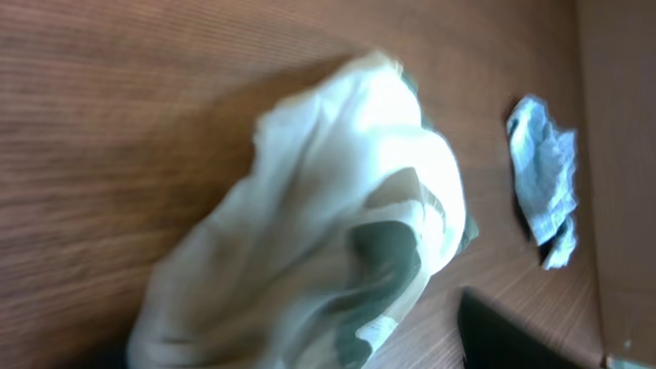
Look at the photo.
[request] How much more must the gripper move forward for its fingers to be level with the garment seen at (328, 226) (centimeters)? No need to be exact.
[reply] 3cm
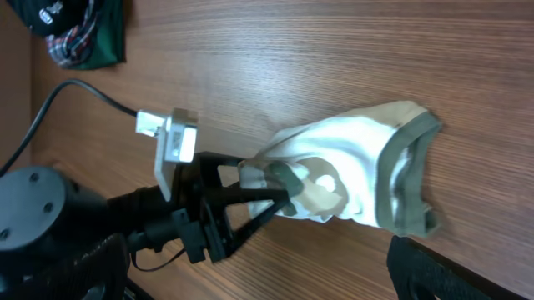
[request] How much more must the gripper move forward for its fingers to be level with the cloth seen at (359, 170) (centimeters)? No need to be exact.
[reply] 16cm
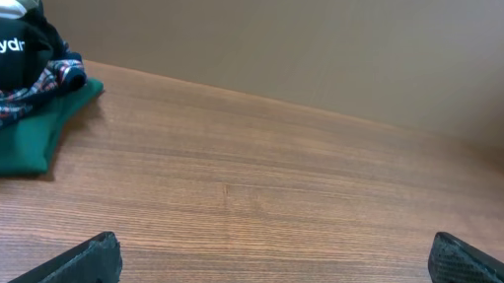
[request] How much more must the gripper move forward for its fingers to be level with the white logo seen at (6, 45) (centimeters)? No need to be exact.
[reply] 23cm
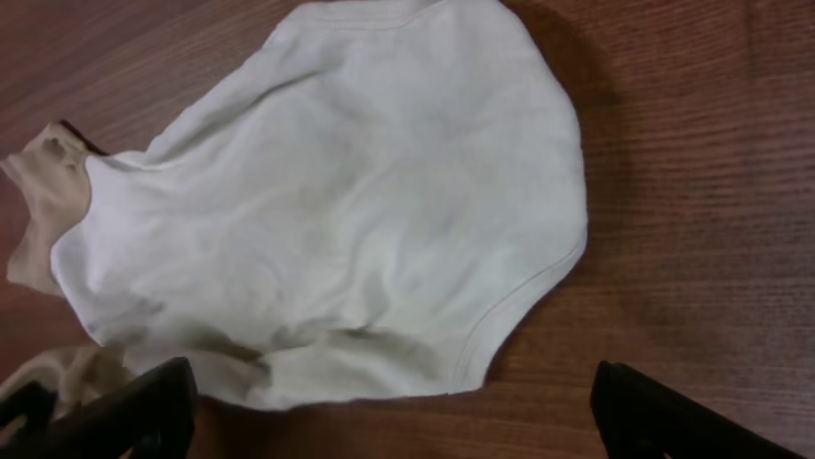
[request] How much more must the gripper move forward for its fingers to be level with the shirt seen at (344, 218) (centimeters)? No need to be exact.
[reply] 12cm
